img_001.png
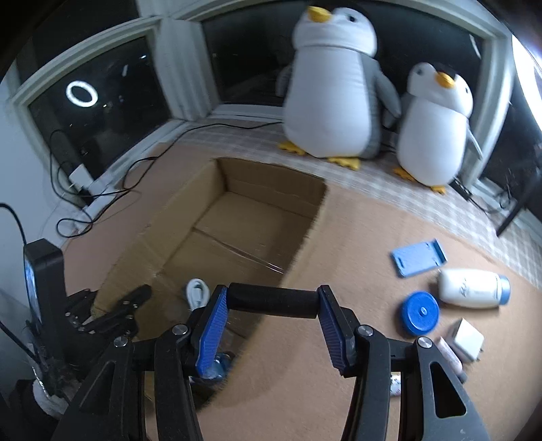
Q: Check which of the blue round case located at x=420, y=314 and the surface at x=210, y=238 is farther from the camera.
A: The surface at x=210, y=238.
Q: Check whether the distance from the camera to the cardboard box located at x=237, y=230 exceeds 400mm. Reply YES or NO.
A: NO.
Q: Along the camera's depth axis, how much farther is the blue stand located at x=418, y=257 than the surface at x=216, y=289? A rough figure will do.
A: Around 98mm.
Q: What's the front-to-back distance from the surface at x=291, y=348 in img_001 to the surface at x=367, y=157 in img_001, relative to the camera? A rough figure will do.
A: Around 136mm.
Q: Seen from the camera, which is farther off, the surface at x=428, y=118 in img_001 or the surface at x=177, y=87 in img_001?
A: The surface at x=177, y=87 in img_001.
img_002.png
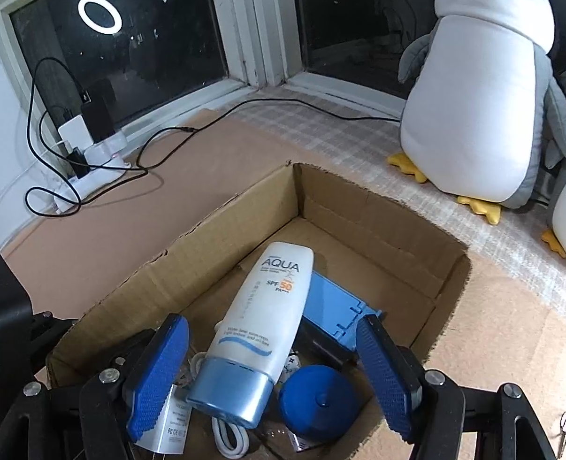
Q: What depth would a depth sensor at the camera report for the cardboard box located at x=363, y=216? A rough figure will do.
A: Around 223mm.
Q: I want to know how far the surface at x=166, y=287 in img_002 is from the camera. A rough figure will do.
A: Around 202mm.
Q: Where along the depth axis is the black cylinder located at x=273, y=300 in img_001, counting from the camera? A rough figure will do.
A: Around 111mm.
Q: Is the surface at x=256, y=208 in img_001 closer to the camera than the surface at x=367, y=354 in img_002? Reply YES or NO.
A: NO.
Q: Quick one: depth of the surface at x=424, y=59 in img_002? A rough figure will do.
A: Around 253mm.
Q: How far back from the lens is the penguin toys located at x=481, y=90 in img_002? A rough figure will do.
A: Around 195mm.
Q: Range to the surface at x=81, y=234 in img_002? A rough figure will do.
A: Around 307mm.
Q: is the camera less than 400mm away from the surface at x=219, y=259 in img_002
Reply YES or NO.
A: YES.
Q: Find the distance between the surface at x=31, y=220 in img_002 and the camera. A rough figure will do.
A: Around 328mm.
